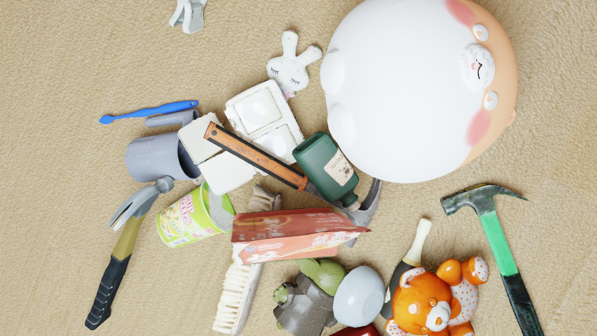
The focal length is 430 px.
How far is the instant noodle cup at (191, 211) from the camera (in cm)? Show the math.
Edges: (156, 226), (233, 205)
Physical span ≈ 13.7 cm
Apparent span = sqrt((233 - 156)^2 + (226 - 205)^2) = 80 px
Distance from the camera = focal length * physical span / apparent span = 430 * 13.7 / 80 = 73.6 cm
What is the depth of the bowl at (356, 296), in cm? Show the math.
Edges: (360, 265), (360, 327)
Physical span ≈ 10.2 cm
Apparent span = 327 - 265 = 62 px
Distance from the camera = focal length * physical span / apparent span = 430 * 10.2 / 62 = 70.7 cm
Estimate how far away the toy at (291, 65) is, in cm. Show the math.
Edges: (314, 45), (286, 99)
Physical span ≈ 10.4 cm
Apparent span = sqrt((314 - 286)^2 + (99 - 45)^2) = 61 px
Distance from the camera = focal length * physical span / apparent span = 430 * 10.4 / 61 = 73.3 cm
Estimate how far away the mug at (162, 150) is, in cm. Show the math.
Edges: (126, 166), (197, 166)
Physical span ≈ 12.1 cm
Apparent span = 197 - 126 = 71 px
Distance from the camera = focal length * physical span / apparent span = 430 * 12.1 / 71 = 73.3 cm
